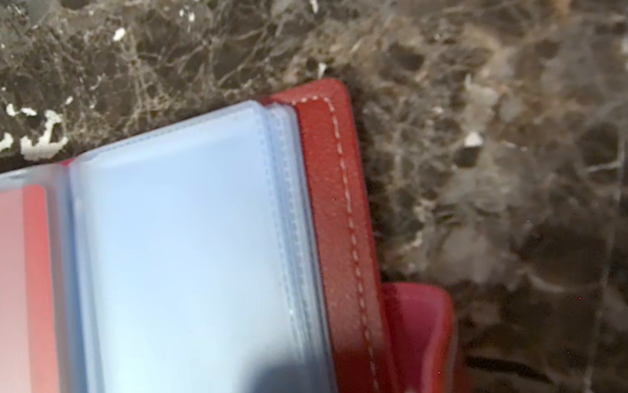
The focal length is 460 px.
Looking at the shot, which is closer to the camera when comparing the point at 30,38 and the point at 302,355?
the point at 302,355

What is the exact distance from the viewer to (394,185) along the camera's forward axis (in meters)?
0.100

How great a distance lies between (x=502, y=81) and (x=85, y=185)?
0.328ft

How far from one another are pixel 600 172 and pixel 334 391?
6.2 cm

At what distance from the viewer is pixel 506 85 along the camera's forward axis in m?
0.093

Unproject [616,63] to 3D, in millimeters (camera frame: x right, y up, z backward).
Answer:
(52, 22, -88)

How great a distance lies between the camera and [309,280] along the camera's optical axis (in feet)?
0.318

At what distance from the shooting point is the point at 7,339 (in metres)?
0.115

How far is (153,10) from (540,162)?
10.1cm

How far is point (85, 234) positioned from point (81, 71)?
4.9 cm

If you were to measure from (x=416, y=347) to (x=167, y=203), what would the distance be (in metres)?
0.061

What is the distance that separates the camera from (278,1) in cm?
10.9

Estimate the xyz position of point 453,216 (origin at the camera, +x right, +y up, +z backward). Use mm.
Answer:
(27, -3, -96)

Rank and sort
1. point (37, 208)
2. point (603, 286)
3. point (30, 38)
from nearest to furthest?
point (603, 286), point (37, 208), point (30, 38)

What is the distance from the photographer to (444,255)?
0.317 feet

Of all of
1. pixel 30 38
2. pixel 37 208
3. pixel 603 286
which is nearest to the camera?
pixel 603 286

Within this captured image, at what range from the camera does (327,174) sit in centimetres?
9.7

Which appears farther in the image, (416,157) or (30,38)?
(30,38)

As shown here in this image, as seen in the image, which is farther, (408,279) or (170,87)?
(170,87)

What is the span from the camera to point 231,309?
10.2 centimetres

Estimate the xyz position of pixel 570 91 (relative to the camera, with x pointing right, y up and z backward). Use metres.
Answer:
(0.045, 0.018, -0.090)

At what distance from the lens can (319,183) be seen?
0.320 feet

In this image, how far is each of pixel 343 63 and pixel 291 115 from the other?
1.7 centimetres
